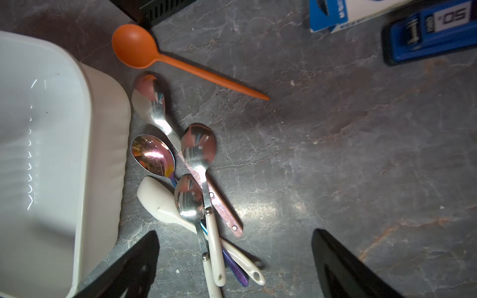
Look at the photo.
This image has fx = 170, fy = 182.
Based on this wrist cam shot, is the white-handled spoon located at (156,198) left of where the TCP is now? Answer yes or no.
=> Yes.
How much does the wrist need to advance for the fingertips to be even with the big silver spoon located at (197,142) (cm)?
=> 11.1 cm.
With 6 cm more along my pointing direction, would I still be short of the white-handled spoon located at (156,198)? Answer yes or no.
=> Yes.
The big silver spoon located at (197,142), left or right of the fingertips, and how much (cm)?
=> Left by 4.5 cm.
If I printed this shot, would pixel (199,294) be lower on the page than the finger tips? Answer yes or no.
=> Yes.
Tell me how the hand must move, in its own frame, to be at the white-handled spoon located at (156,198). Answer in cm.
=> Left by 10.0 cm, then down by 5.8 cm, then forward by 9.6 cm.
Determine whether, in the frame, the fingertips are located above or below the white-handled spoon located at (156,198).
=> Below.
